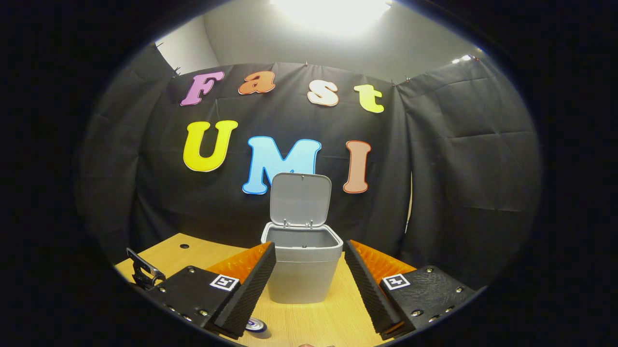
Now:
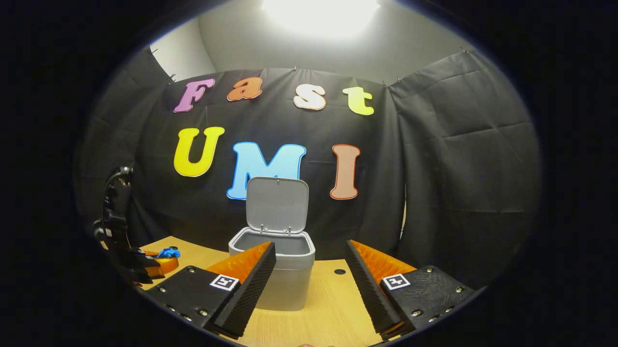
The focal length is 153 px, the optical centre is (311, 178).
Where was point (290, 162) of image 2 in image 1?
[306, 157]
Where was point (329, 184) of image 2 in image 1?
[342, 179]
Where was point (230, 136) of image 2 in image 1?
[243, 130]
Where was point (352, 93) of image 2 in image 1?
[363, 90]
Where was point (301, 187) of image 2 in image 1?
[324, 182]
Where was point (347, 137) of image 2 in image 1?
[359, 134]
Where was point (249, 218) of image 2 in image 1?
[272, 213]
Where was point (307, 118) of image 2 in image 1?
[321, 114]
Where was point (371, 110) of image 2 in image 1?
[381, 108]
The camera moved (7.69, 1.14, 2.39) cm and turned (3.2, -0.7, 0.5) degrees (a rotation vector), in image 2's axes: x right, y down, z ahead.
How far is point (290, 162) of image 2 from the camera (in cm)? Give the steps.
Match in image 1: (306, 157)
Lens distortion: small
Corrected for the turn = (306, 157) rotated by (-3.2, 0.7, -0.5) degrees = (308, 166)
Disparity in x = 308 − 290 = 18 px
Pixels from centre = 308 − 311 = -3 px
Depth = (focal length × move right − pixels from centre × move ahead) / disparity = (153 × 7.69 − (-3) × 2.39) / 18 = (1176.57 − (-7.17)) / 18 = 1183.74 / 18 = 65.8 cm
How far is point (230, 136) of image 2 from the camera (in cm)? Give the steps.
Match in image 1: (243, 130)
Lens distortion: too large to triangulate
Estimated depth ≈ 65.4 cm
